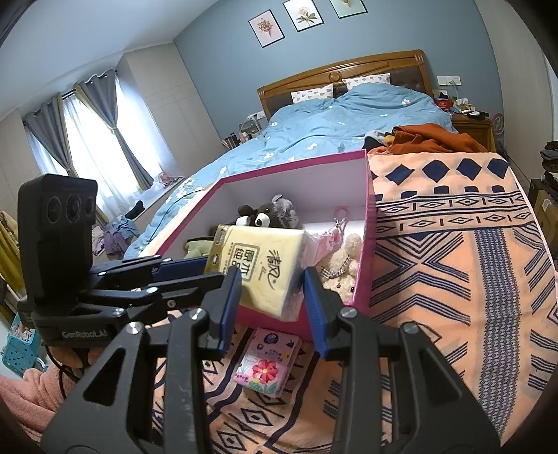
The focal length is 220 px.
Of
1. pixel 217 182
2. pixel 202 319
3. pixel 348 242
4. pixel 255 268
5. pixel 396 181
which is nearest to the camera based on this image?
pixel 202 319

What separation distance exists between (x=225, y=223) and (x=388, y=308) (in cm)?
33.7

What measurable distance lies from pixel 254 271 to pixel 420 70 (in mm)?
2087

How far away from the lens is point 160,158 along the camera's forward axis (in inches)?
94.57

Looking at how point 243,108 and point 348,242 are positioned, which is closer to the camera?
point 348,242

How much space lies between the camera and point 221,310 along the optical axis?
80mm

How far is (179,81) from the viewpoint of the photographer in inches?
88.15

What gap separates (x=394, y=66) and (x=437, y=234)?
187.1 cm

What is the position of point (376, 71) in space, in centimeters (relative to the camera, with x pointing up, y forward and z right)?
(128.1, 136.5, 92.0)

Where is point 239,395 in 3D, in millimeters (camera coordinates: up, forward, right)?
(-202, 182, -36)

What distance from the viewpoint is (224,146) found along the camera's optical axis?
2874 mm

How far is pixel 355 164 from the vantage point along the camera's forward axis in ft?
0.969

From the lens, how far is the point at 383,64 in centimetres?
130.7

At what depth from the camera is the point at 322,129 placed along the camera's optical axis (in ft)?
3.632

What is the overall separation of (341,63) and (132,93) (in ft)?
7.839

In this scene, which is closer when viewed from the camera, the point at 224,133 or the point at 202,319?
the point at 202,319

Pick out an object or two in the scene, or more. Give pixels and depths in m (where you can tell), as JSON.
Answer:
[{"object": "blue duvet", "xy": [349, 122], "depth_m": 1.170}, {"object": "orange patterned blanket", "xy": [453, 261]}, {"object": "pack", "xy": [261, 269], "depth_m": 0.122}, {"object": "box", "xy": [366, 223], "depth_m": 0.178}]

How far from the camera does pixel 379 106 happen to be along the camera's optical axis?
1212 mm
